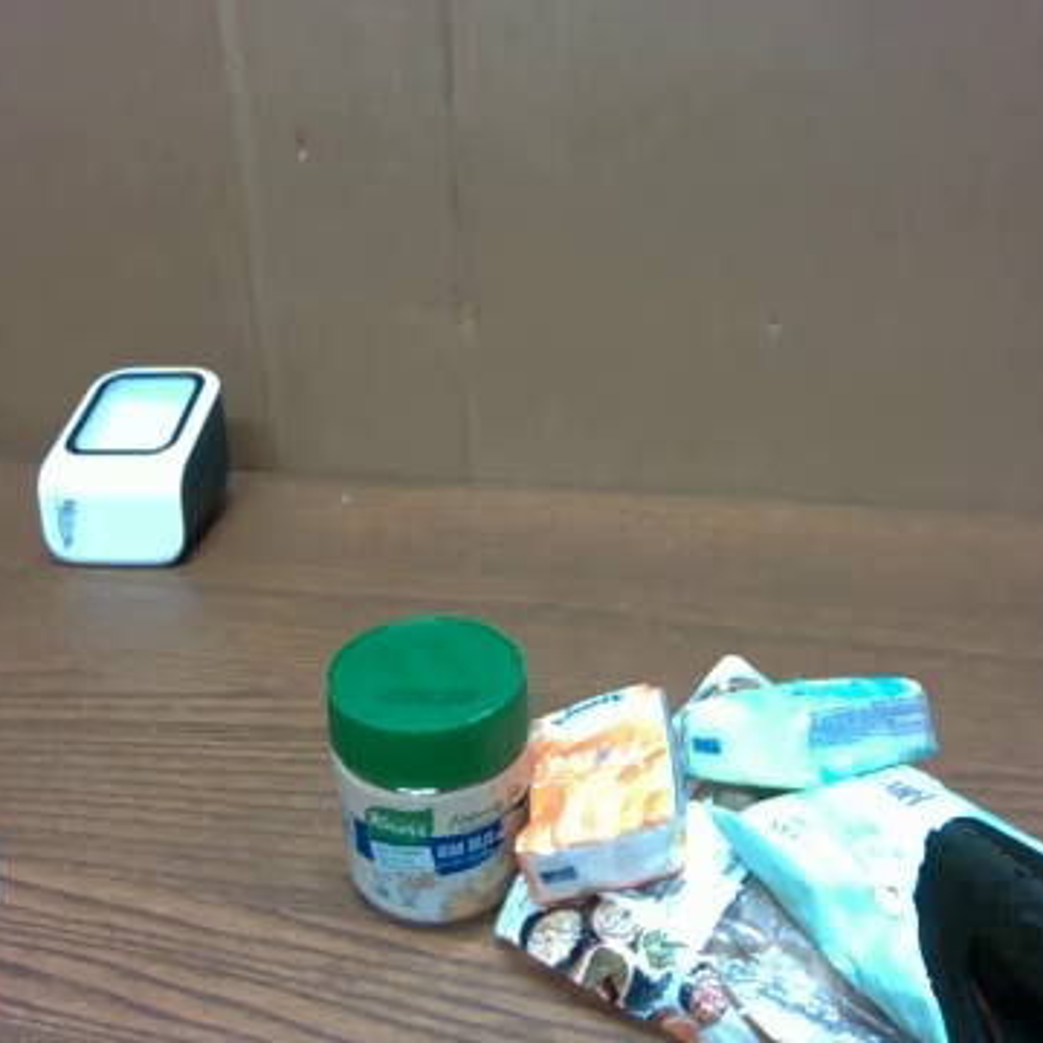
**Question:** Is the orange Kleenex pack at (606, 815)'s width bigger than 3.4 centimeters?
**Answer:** yep

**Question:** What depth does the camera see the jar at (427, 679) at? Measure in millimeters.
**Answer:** Maybe 301 millimeters.

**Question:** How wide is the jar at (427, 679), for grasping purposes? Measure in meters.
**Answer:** It's about 0.060 meters across.

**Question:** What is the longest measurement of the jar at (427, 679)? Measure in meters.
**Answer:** It comes to about 0.100 meters.

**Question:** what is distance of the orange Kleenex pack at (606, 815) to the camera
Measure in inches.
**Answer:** Roughly 11.3 inches.

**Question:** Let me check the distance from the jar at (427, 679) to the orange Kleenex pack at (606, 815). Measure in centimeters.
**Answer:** Roughly 6.9 centimeters in a straight line.

